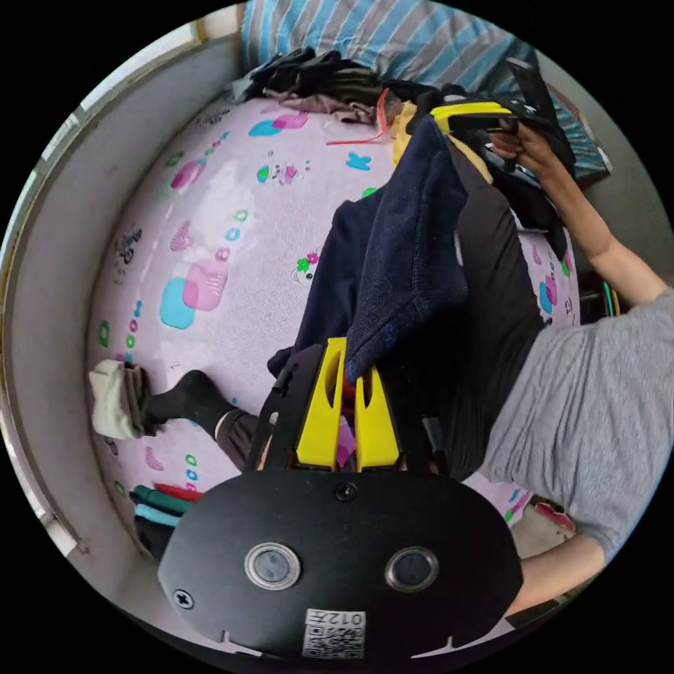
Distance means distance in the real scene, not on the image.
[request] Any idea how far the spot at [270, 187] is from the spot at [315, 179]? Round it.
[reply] That's roughly 0.16 m.
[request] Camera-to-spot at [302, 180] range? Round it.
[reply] Around 0.55 m.
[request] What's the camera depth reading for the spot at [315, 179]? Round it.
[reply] Around 0.56 m.
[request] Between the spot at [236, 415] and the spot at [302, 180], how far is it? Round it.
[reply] It's about 0.78 m.
